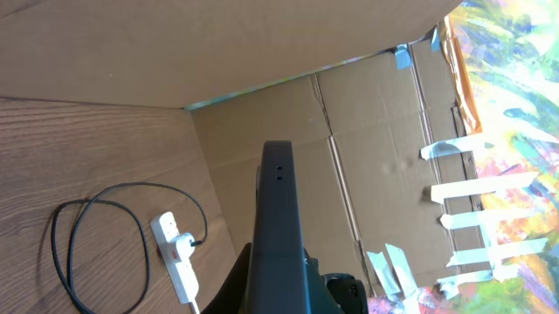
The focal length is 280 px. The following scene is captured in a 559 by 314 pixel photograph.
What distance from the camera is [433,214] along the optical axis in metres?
0.943

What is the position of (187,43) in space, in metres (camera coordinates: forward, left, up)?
(0.399, 0.131, 0.161)

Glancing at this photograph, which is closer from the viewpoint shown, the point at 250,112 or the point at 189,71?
the point at 189,71

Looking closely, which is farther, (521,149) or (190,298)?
(521,149)

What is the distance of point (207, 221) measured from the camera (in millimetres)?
884

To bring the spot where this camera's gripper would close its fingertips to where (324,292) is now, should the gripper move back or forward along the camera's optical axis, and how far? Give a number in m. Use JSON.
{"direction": "back", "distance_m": 0.032}

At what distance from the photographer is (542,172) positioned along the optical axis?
0.886 m

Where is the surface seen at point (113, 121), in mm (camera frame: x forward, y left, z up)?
(583, 344, 74)

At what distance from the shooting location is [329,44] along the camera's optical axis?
61.9cm

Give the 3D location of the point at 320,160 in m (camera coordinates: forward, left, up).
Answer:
(0.954, -0.136, -0.009)

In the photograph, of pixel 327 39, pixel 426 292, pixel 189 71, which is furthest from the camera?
pixel 426 292

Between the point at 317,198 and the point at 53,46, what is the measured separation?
81.2 cm

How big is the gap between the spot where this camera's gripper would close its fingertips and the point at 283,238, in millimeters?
20

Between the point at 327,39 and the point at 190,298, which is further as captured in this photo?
the point at 190,298

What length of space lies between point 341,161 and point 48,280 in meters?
0.785

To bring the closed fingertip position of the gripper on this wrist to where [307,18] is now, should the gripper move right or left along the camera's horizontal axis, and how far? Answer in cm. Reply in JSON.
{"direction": "right", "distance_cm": 4.4}

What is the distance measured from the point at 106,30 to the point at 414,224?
985 mm

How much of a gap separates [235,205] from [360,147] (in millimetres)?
476

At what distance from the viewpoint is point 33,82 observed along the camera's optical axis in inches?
14.41

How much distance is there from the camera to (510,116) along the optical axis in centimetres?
87.0

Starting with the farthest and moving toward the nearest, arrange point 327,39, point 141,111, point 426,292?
point 426,292
point 141,111
point 327,39

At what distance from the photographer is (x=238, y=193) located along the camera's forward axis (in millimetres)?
1006

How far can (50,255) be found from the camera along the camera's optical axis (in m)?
0.383

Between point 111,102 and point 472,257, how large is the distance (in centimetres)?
116.0

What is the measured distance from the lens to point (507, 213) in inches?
36.13

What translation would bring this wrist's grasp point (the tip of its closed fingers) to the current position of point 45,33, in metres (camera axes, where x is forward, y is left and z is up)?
(0.180, 0.229, 0.155)

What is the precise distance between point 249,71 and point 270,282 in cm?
63.7
